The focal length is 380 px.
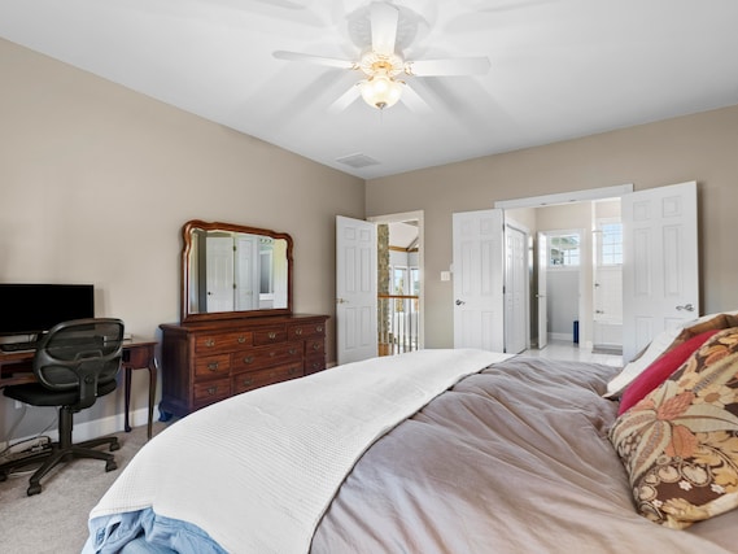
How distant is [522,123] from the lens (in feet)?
12.1

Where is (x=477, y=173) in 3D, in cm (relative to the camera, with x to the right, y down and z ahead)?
(139, -132, 474)

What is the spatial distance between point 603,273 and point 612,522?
7007 millimetres

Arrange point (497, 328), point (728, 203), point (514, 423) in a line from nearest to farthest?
point (514, 423), point (728, 203), point (497, 328)

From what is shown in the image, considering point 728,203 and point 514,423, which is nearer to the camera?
point 514,423

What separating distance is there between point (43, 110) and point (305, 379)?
285 cm

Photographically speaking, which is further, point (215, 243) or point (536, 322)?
point (536, 322)

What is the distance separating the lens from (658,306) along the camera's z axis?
3468 mm

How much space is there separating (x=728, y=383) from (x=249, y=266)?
3865mm

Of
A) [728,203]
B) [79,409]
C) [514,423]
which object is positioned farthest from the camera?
[728,203]

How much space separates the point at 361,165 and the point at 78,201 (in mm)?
3100

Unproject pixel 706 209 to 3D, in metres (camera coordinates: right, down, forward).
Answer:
(3.13, -0.63, 3.39)

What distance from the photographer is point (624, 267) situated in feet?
12.1

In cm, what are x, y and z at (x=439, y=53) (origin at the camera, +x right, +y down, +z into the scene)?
(49, -155, 261)

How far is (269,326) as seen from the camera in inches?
142

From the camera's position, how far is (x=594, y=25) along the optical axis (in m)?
2.30

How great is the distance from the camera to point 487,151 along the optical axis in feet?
14.7

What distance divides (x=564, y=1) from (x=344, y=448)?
259 cm

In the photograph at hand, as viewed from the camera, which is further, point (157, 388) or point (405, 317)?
point (405, 317)

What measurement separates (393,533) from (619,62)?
332 cm

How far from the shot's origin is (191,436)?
3.81 feet

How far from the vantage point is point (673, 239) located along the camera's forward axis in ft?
11.1

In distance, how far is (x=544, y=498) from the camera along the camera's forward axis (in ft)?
2.55
